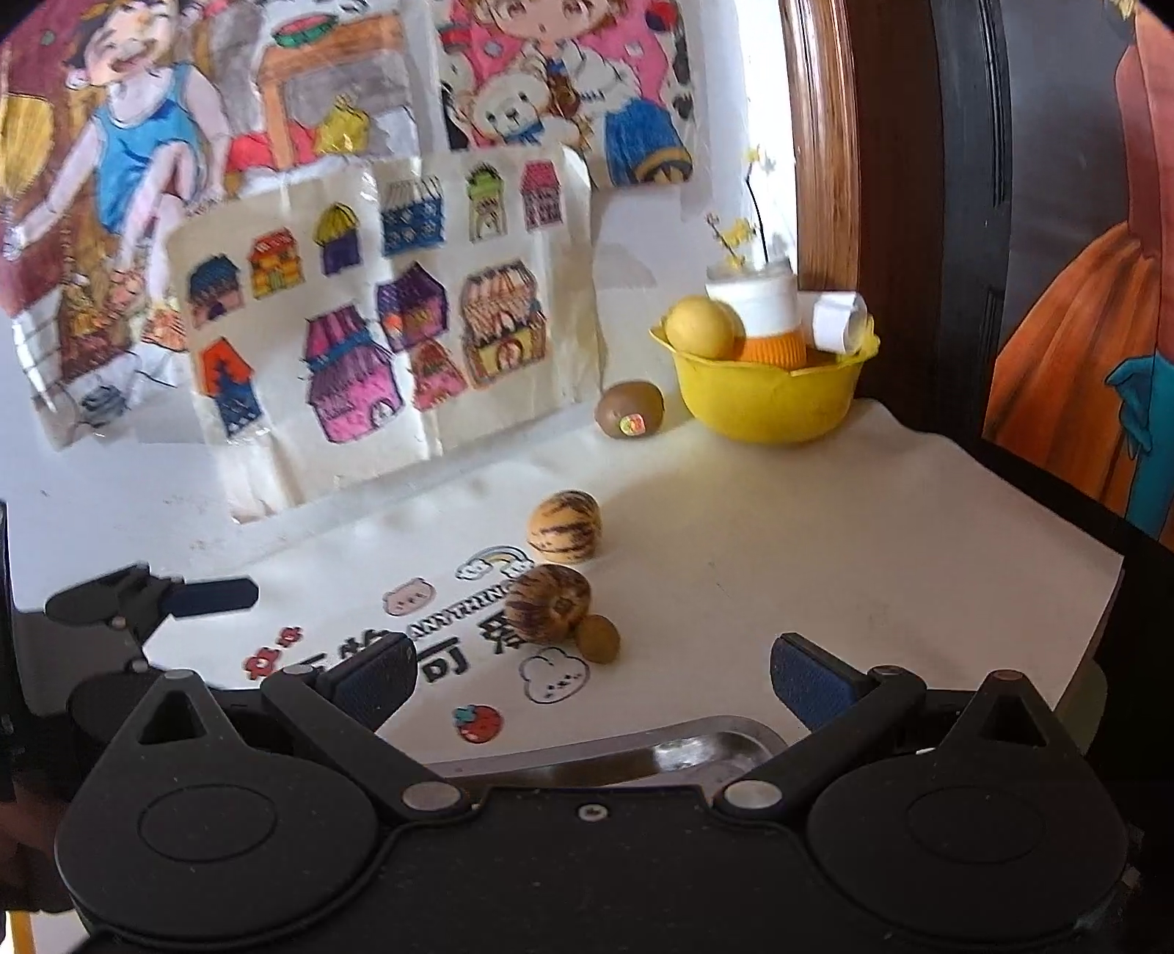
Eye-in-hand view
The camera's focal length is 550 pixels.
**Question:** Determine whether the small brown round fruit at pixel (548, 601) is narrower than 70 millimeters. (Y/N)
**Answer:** Y

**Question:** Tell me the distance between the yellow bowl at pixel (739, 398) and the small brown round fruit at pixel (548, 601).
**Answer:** 244 millimeters

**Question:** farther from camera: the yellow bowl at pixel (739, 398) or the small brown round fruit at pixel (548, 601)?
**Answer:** The yellow bowl

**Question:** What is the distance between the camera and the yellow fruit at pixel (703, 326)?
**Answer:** 421 millimeters

